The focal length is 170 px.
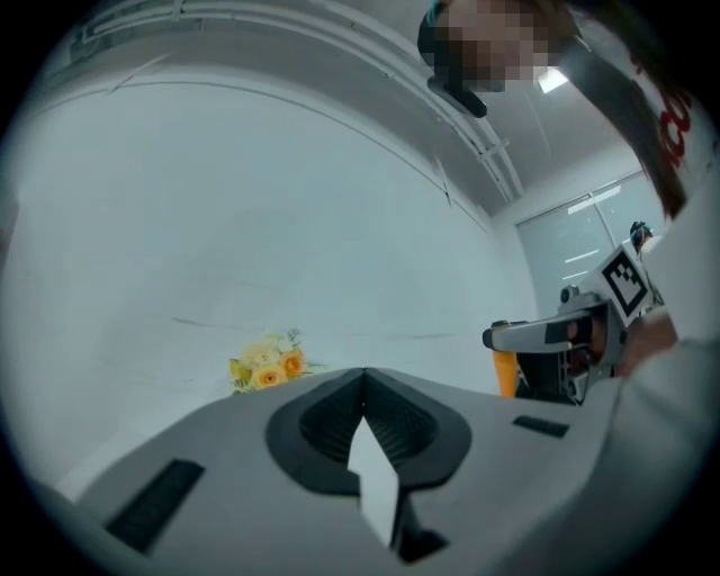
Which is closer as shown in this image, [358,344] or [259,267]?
[259,267]

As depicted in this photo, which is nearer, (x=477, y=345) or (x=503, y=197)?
(x=477, y=345)

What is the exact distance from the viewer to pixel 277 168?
0.46 meters

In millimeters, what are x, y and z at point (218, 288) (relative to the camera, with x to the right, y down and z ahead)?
(-316, 4, 319)

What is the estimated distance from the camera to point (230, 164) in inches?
14.73

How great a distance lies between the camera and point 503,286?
4.740 ft

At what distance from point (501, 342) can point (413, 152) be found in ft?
5.09

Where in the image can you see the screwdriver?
(507,375)

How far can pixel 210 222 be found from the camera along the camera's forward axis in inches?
12.97

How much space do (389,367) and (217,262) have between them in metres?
0.56

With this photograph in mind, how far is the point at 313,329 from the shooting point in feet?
1.37

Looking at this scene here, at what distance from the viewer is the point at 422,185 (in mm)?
954

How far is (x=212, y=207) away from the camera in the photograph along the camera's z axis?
335 mm

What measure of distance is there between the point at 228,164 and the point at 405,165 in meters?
0.96

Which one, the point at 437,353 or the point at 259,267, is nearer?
the point at 259,267

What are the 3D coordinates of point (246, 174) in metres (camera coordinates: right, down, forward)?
(-0.337, -0.338, 0.400)

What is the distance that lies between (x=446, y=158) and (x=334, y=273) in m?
2.10

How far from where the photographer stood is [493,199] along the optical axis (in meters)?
1.85
